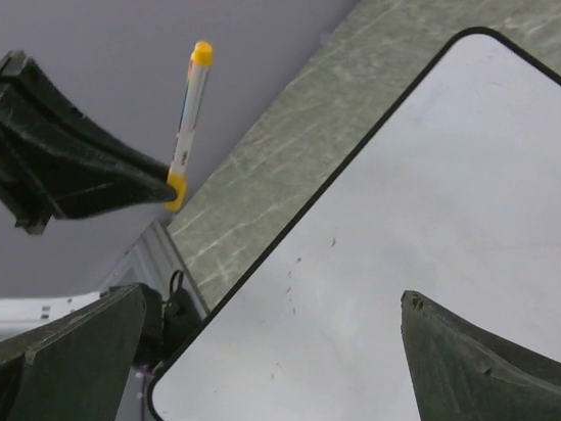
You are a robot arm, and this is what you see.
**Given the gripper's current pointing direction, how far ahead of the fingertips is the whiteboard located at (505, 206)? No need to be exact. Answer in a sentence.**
Along where the gripper points, the separation between its tips and the whiteboard located at (505, 206) is 148mm.

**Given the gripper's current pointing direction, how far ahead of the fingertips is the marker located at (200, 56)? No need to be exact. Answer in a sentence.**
Along where the gripper points, the separation between its tips and the marker located at (200, 56) is 139mm.

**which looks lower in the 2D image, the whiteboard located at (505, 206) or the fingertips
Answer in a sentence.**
In the 2D image, the fingertips appear lower than the whiteboard located at (505, 206).

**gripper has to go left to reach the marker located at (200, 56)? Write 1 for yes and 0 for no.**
1

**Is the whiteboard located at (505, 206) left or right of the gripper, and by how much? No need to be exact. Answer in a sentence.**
In the left-right direction, the whiteboard located at (505, 206) is displaced from the claw by 166mm to the right.

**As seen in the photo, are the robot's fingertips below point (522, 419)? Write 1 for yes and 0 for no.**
0.

